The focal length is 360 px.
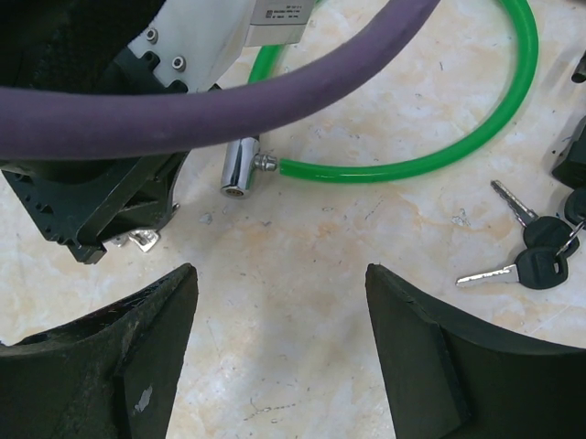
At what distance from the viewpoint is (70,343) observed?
0.071 metres

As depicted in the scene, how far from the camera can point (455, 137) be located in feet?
0.822

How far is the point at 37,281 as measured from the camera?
0.827ft

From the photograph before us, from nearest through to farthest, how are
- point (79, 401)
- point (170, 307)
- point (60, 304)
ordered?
point (79, 401) < point (170, 307) < point (60, 304)

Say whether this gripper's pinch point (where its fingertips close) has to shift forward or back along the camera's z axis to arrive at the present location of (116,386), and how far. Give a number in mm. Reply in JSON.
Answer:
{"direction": "back", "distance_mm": 70}

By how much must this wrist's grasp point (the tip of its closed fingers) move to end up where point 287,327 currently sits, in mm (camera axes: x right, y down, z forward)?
(0, 47, 80)

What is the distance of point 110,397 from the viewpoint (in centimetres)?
7.6

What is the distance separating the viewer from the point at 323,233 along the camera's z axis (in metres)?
0.242

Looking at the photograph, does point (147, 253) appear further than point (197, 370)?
Yes

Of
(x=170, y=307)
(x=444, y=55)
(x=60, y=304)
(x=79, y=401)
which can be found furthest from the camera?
(x=444, y=55)

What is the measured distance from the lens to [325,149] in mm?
257

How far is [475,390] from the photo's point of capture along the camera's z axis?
0.066m

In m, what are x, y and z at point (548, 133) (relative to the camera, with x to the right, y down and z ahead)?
(0.176, -0.061, 0.245)

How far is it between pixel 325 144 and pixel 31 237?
22.6cm

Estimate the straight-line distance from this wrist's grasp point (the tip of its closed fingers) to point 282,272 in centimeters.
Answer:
9.0

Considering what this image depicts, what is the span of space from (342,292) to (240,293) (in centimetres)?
6.7

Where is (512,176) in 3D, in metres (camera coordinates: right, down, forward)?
(0.148, -0.031, 0.240)

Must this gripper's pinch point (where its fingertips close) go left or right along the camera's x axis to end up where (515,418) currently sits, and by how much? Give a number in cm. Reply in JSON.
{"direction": "right", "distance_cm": 4.1}

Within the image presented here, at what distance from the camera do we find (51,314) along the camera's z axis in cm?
24.5

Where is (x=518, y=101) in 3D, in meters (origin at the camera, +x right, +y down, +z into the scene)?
(0.154, -0.083, 0.243)

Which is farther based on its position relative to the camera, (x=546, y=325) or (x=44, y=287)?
(x=44, y=287)

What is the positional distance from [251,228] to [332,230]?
5.6cm

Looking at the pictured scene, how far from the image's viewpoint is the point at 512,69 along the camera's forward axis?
25.9 centimetres

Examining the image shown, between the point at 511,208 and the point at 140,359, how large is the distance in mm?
237

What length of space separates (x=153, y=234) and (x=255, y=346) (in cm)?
10.5

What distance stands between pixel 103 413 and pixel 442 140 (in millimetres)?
249

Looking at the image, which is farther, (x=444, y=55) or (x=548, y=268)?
(x=444, y=55)
